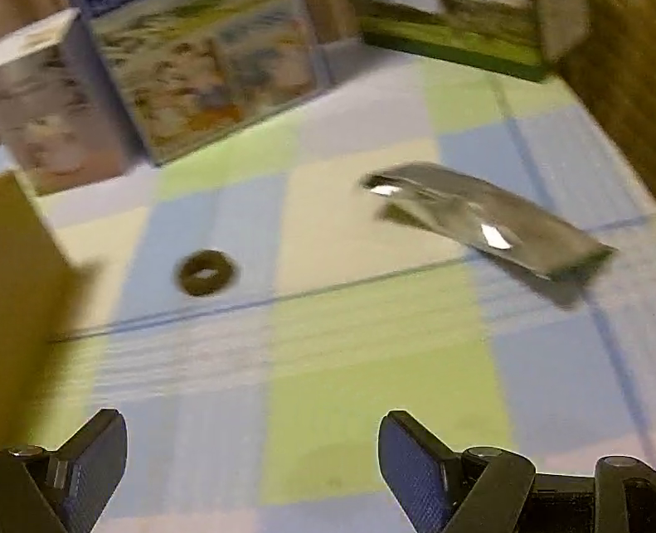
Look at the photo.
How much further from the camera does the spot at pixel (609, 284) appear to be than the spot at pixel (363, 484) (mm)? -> 58
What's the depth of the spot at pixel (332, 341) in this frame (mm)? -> 430
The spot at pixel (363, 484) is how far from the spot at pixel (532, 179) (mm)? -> 294
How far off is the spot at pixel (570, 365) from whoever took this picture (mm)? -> 360
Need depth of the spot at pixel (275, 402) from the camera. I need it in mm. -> 401
